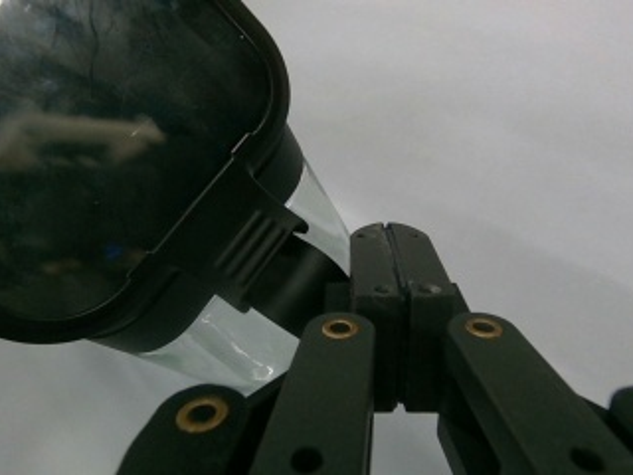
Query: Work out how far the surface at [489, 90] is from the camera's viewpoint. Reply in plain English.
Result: In this image, the depth of the surface at [489, 90] is roughly 7.7 inches.
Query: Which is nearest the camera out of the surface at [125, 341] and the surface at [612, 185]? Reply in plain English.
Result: Between the surface at [125, 341] and the surface at [612, 185], the lens is nearest to the surface at [125, 341].
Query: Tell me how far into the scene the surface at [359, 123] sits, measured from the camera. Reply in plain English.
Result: Along the camera's viewing axis, the surface at [359, 123] is 8.5 inches out.
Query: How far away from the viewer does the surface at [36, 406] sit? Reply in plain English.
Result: The surface at [36, 406] appears at a camera distance of 7.8 inches.
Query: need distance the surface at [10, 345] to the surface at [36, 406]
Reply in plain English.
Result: The vector from the surface at [10, 345] to the surface at [36, 406] has a length of 1.7 inches.
